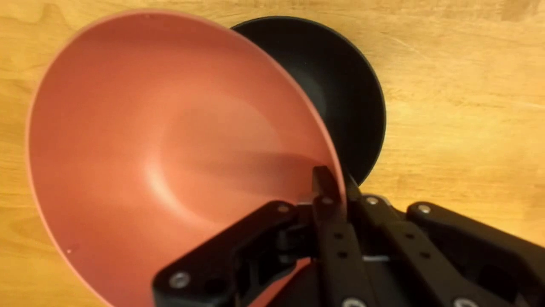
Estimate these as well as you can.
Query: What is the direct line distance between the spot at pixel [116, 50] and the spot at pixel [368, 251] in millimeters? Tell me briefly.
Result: 150 mm or so.
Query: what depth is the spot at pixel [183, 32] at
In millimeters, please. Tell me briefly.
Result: 145 mm from the camera.
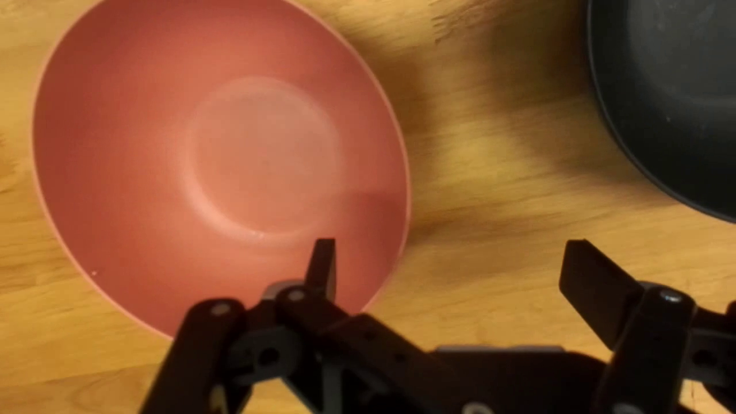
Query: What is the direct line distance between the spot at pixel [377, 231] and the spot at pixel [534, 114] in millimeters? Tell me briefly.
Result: 102 mm or so.
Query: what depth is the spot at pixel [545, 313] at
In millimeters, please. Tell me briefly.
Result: 257 mm from the camera.
